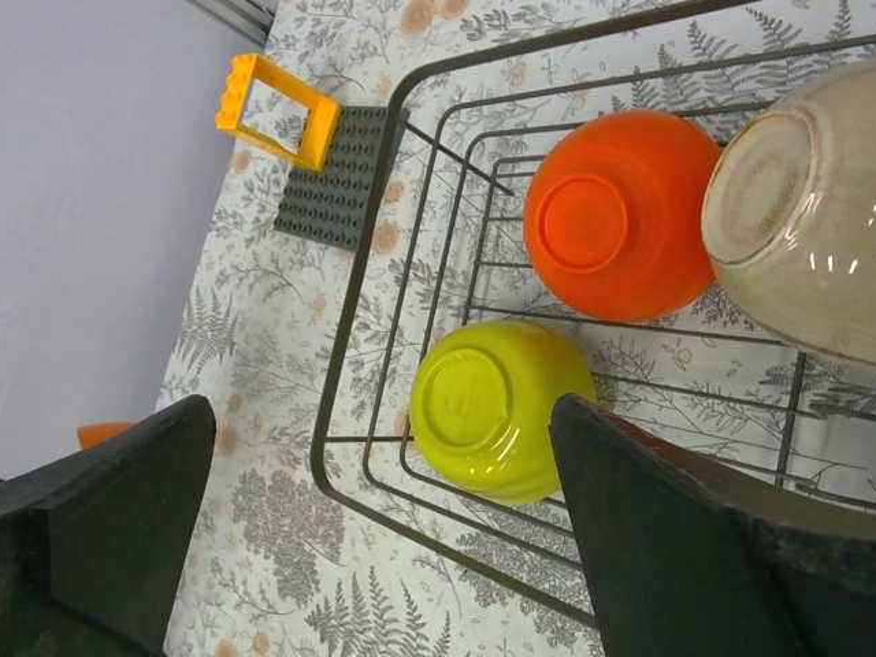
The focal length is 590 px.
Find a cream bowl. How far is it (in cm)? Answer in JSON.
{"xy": [832, 195], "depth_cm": 18.5}
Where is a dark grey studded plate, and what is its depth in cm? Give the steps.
Pixel: (325, 195)
Edge pixels: (314, 240), (345, 107)
Span in pixels = sqrt((345 - 314)^2 + (240 - 107)^2) = 137 px
Actual span: about 12.7 cm
Depth = focal length * actual span / span in pixels = 590 * 12.7 / 137 = 54.7 cm
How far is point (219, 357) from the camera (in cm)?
63.1
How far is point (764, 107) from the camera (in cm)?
31.9
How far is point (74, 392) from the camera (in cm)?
68.6
